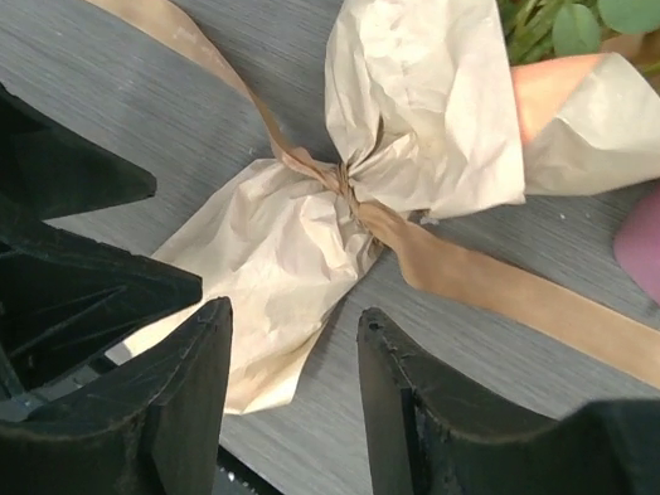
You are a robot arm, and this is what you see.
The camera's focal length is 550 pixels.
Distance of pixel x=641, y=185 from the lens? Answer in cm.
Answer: 27.6 centimeters
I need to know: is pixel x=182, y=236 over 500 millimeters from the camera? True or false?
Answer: False
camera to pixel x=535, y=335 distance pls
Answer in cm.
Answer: 29.2 centimeters
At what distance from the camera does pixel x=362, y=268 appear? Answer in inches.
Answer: 10.7 inches
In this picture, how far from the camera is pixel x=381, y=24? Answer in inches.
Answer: 9.0 inches
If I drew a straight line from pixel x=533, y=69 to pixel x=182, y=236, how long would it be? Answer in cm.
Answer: 19.2 centimeters
